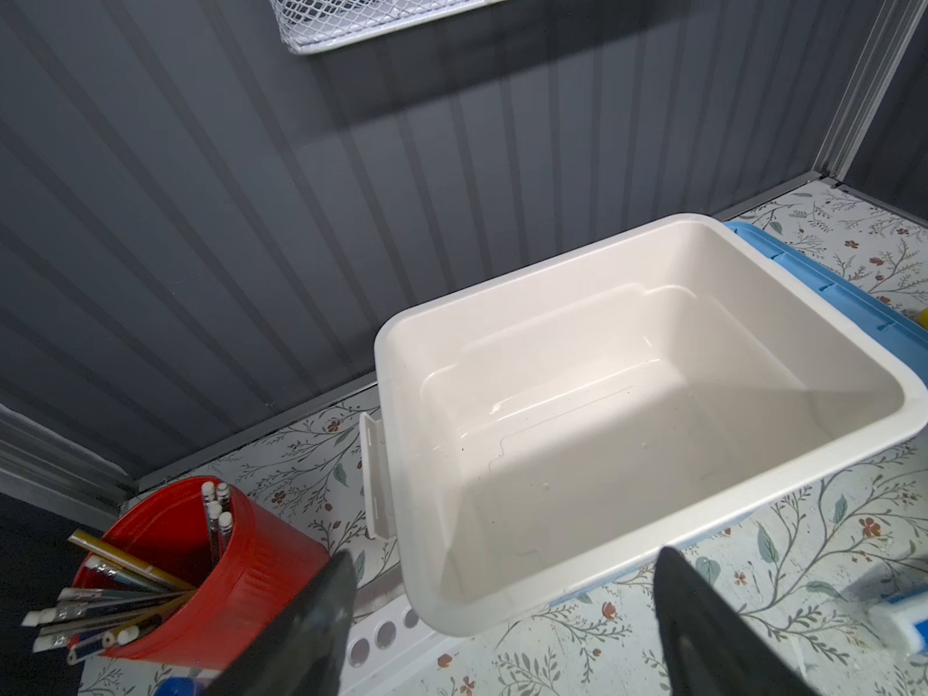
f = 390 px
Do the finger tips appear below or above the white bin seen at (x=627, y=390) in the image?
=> below
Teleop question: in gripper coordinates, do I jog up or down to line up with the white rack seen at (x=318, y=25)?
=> up
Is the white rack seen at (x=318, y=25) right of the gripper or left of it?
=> left
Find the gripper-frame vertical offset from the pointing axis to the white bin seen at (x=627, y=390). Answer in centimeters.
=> down: 15.8cm
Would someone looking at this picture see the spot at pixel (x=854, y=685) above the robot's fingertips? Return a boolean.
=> false
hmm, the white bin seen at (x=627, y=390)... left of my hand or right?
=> right
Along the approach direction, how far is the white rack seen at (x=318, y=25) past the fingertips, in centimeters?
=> roughly 22.2cm
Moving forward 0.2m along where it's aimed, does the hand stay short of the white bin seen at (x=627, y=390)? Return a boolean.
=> true
